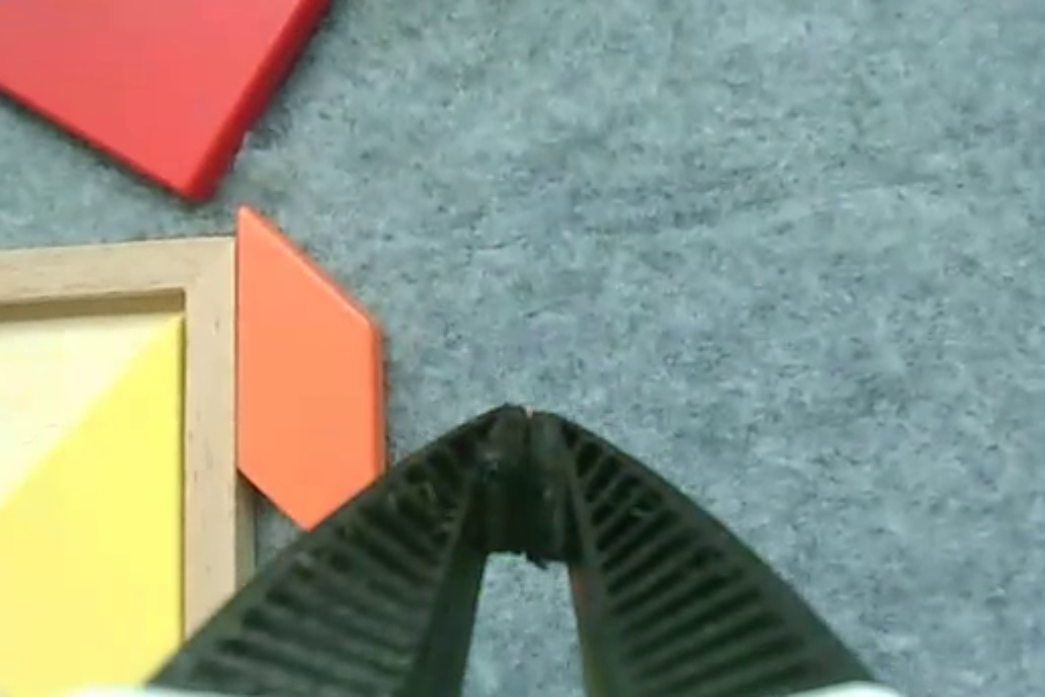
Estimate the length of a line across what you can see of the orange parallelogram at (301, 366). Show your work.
True size: about 2.8 cm
Opposite edges: (235, 366), (383, 366)
Size in pixels = 383 - 235 = 148 px
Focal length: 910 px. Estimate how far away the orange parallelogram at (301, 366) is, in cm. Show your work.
Distance = focal length * true size / size in pixels = 910 * 2.8 / 148 = 17.2 cm
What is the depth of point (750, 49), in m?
0.182
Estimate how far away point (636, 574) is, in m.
0.095
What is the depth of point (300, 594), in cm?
8.9
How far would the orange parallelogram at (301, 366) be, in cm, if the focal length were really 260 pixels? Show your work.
Distance = focal length * true size / size in pixels = 260 * 2.8 / 148 = 4.9 cm
